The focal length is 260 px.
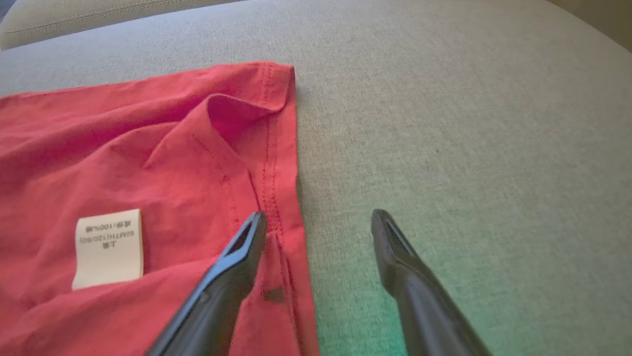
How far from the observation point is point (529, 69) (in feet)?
0.619

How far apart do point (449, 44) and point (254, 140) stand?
6.75 inches

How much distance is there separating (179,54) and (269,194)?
15.8 centimetres

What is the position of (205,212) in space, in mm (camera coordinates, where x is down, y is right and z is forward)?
(17, -53, 126)

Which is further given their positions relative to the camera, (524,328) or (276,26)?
(276,26)

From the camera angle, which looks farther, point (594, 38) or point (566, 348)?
point (594, 38)

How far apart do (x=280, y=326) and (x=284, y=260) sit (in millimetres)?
26

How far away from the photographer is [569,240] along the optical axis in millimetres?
115

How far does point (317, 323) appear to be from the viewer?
9.9cm

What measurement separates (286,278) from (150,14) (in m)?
0.509

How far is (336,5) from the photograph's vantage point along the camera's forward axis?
0.263 m

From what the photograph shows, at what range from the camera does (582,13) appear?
1.154 feet

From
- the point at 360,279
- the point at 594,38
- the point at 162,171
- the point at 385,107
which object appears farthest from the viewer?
the point at 594,38

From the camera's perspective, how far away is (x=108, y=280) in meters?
0.105

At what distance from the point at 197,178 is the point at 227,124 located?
38 mm

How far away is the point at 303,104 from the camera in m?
0.168

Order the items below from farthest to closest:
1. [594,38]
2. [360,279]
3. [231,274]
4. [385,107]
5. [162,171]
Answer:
[594,38] → [385,107] → [162,171] → [360,279] → [231,274]

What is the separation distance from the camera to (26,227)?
0.407 ft

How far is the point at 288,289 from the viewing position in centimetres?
10.4

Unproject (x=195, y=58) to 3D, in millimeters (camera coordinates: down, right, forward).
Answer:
(-91, -92, 204)

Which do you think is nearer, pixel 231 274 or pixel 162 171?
pixel 231 274

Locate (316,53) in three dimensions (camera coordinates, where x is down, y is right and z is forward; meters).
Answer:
(-0.094, 0.000, 0.205)

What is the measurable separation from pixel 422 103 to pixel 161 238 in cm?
16.4
